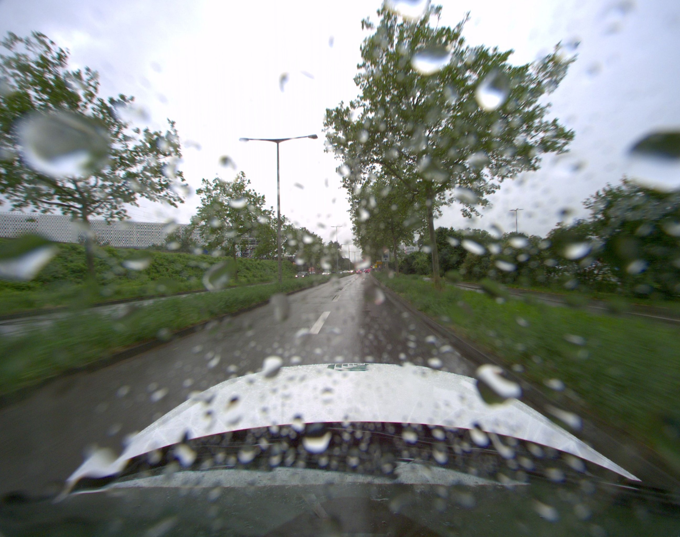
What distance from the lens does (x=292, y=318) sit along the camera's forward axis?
307 inches

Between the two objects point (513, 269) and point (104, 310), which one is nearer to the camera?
point (104, 310)

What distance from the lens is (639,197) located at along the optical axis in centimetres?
897

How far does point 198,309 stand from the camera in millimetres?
7233

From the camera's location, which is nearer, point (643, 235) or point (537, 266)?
point (643, 235)

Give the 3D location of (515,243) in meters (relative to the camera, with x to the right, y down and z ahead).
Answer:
(12.54, -1.74, 18.75)

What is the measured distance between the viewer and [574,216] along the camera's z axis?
13.7 meters

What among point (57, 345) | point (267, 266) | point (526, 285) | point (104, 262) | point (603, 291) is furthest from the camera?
point (267, 266)

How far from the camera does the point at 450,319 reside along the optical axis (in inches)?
243

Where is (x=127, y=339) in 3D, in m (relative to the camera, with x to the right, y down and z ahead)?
(-4.04, 1.33, 4.74)

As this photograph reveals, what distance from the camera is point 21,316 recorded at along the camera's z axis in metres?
9.15

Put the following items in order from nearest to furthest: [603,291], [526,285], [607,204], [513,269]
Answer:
[607,204] → [603,291] → [526,285] → [513,269]

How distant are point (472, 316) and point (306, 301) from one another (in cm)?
769

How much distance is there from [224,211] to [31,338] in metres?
23.6

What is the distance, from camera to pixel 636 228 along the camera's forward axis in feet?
32.0

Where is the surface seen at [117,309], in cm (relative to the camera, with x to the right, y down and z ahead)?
(-531, 99, 594)

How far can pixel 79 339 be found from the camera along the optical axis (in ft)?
13.0

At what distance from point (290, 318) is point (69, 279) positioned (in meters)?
29.5

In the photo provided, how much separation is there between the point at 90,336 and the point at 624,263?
16.9 meters

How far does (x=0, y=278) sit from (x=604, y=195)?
39.5m

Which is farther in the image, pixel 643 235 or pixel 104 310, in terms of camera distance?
pixel 643 235

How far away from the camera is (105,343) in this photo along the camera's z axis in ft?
14.7

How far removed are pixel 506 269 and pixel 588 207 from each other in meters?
8.61
